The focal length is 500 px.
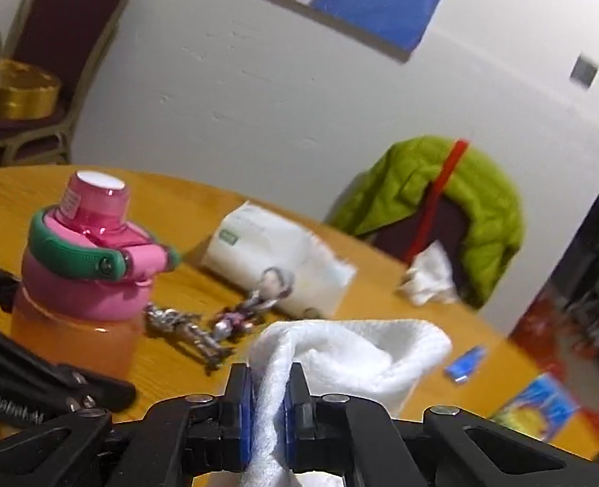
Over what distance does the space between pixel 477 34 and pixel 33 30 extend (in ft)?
5.123

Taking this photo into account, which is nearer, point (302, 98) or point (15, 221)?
point (15, 221)

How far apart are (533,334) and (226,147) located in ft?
5.188

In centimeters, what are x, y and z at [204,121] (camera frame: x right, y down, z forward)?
(-33.2, -43.8, 172.7)

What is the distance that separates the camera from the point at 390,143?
1.674m

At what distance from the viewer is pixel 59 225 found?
22.1cm

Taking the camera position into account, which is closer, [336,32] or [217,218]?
[217,218]

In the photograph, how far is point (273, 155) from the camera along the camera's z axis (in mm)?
1746

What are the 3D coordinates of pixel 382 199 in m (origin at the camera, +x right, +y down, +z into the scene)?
(0.260, -0.140, 1.557)

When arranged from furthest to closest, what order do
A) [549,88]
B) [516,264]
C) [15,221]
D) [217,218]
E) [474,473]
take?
[516,264], [549,88], [217,218], [15,221], [474,473]

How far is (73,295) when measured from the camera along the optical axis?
8.66 inches

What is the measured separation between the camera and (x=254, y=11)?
61.51 inches

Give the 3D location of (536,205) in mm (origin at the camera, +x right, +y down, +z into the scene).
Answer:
(859, -148, 1672)

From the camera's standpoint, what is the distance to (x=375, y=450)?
76 millimetres

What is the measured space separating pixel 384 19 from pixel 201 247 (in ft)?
4.020

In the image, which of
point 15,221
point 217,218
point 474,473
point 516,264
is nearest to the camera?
point 474,473

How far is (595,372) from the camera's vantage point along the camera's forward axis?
2537 mm

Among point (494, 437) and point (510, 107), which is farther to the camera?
point (510, 107)

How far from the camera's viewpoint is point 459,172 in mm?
1497

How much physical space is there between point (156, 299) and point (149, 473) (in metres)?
0.441

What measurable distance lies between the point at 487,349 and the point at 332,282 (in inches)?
12.00

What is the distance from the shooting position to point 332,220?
179.2 centimetres

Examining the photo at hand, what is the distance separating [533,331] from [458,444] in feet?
7.794
